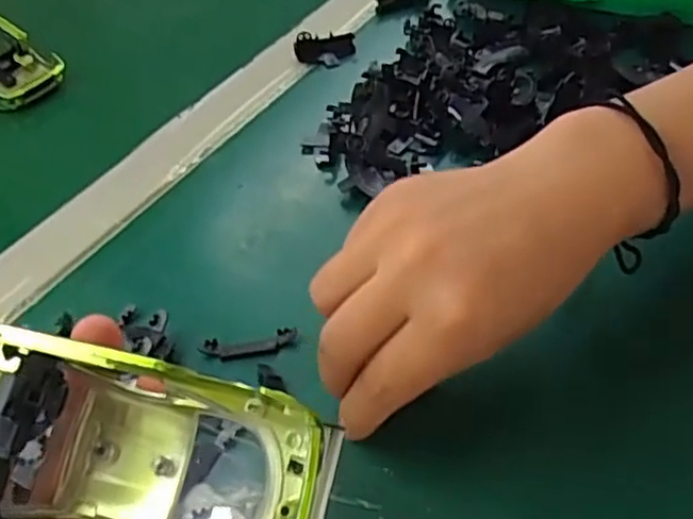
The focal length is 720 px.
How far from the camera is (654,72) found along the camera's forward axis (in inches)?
15.87

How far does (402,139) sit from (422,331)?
0.670ft

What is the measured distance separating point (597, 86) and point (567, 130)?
0.503ft

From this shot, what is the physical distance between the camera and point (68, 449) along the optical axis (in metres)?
0.203

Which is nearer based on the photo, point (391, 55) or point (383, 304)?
point (383, 304)

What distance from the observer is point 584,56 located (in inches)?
16.82

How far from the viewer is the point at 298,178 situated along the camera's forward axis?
406 mm

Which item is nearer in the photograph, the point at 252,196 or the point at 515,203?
the point at 515,203

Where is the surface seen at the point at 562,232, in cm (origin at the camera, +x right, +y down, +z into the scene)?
(7.9, -1.0, 26.1)

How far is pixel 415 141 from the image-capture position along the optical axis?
40.7 cm

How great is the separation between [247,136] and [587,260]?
0.231 meters

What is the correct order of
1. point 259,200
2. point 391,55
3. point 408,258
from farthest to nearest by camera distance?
point 391,55 → point 259,200 → point 408,258

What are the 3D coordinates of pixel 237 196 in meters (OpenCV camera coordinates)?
(-0.059, -0.035, 0.398)

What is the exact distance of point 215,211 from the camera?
39.5 cm

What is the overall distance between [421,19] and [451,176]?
0.261 meters

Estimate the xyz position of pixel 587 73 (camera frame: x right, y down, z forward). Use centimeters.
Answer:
(13.9, -10.7, 41.0)

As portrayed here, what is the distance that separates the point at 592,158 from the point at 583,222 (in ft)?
0.077

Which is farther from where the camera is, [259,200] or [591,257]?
[259,200]

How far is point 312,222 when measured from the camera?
0.397m

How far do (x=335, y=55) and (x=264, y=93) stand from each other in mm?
60

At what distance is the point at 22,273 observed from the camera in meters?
0.358

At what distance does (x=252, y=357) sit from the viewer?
12.24 inches

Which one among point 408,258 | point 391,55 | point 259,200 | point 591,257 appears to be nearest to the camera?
point 408,258
